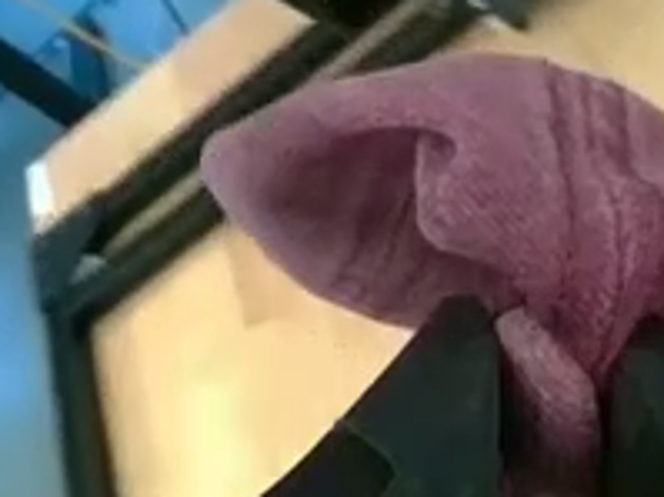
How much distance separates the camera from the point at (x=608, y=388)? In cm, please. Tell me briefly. Measured from the camera, the point at (x=608, y=388) is 9.2 cm away.
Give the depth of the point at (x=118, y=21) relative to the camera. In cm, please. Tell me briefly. The distance from the camera to the point at (x=118, y=21) is 255.8 cm.
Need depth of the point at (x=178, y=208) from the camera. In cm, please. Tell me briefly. From the viewpoint of this photo, the point at (x=178, y=208) is 65.2 cm away.
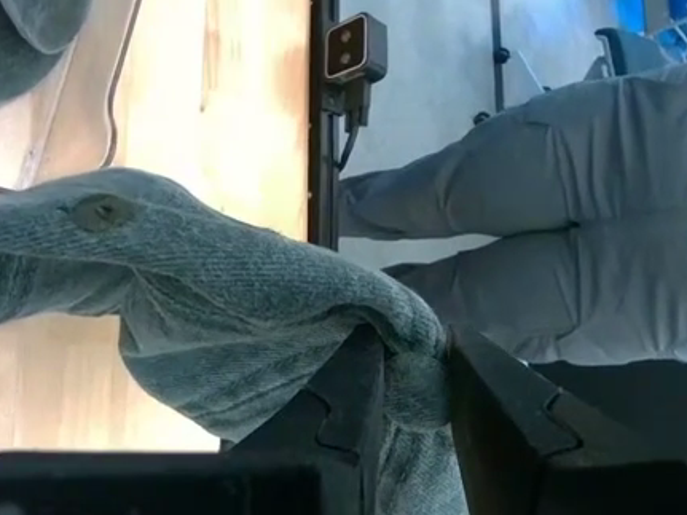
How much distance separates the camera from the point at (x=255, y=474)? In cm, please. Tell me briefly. Measured from the camera, the point at (x=255, y=474) is 3.5 cm away.
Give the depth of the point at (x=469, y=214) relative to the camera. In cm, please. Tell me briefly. The distance from the camera to the point at (x=469, y=214) is 83.2 cm.
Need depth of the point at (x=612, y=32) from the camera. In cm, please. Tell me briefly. From the viewpoint of this photo, the point at (x=612, y=32) is 165.4 cm away.
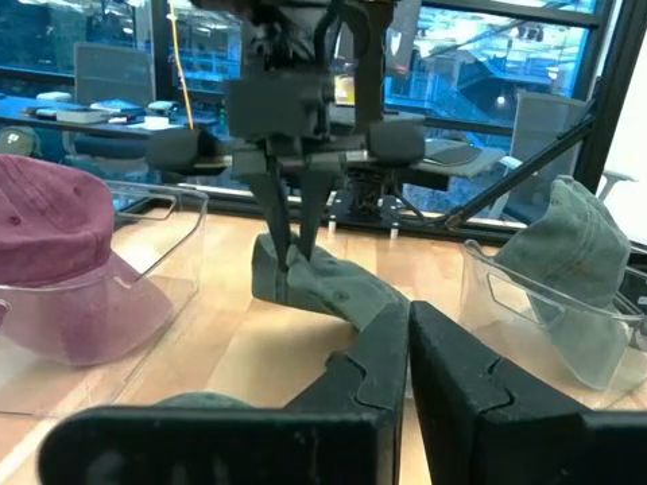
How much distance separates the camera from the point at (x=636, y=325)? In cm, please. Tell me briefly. Measured from the camera, the point at (x=636, y=325) is 31.3 cm away.
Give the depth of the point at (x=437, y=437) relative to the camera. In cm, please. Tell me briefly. The distance from the camera to the point at (x=437, y=437) is 7.6 cm.
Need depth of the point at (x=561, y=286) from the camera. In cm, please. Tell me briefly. From the viewpoint of this photo, the point at (x=561, y=286) is 36.0 cm away.
